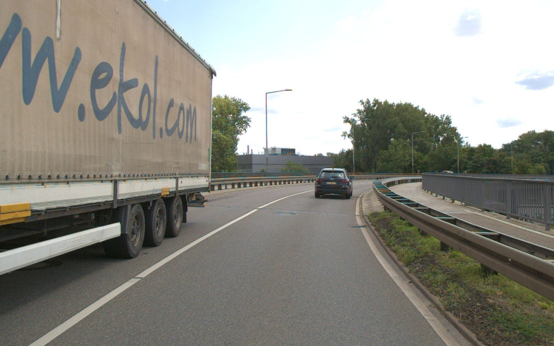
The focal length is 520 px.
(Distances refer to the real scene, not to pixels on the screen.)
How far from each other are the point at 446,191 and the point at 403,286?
15765 millimetres

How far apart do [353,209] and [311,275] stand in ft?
37.5

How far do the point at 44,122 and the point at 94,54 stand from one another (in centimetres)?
155

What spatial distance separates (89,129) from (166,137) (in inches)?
131

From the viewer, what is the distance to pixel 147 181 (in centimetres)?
870

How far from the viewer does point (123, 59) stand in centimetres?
768

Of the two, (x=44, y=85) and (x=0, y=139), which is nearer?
(x=0, y=139)

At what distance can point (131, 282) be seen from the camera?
7.26m

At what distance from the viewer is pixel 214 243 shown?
35.3 feet

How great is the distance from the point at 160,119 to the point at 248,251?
2823 mm

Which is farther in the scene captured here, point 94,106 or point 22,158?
point 94,106

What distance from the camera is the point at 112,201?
286 inches

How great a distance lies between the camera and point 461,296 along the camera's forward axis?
5895 millimetres

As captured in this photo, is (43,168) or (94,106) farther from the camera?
(94,106)

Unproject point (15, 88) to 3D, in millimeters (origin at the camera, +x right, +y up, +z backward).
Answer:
(-2426, 745, -4919)

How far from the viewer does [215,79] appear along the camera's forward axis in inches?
568

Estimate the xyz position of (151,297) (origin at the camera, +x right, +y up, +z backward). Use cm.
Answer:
(-151, -143, -638)

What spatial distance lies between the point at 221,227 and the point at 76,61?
8.11m

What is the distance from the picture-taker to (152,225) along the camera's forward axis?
31.0 feet

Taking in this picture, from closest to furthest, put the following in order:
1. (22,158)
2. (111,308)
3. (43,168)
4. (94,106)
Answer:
1. (22,158)
2. (43,168)
3. (111,308)
4. (94,106)

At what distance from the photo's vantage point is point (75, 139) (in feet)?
20.3

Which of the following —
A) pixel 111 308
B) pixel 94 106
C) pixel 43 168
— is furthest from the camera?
pixel 94 106

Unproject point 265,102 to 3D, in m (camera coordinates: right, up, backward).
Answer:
(-1.13, 6.57, -51.18)
